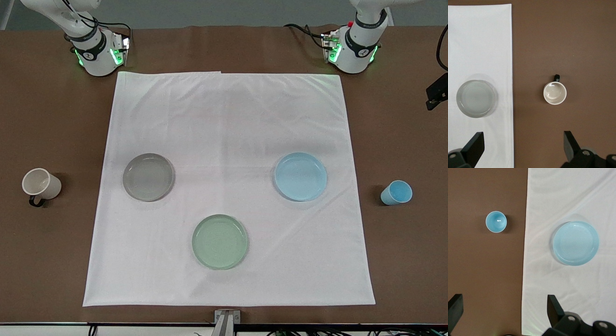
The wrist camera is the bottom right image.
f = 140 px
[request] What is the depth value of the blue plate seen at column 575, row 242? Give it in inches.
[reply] The camera is 23.3 in from the blue plate seen at column 575, row 242.
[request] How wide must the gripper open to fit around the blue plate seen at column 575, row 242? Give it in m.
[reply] 0.191 m or so.
